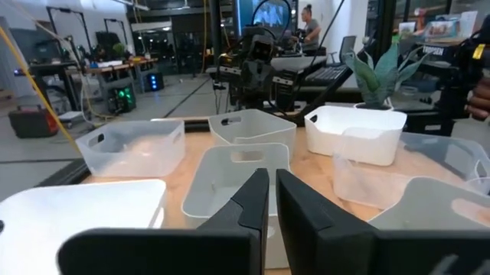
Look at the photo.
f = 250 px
### Tell me the sideways distance I'd have to cover to line up with the white basket at pixel <150, 156>.
About 8.0 in left.

### How far forward along the tool axis does the white basket at pixel <150, 156> sit relative to the gripper's fingertips?
Roughly 13.9 in.

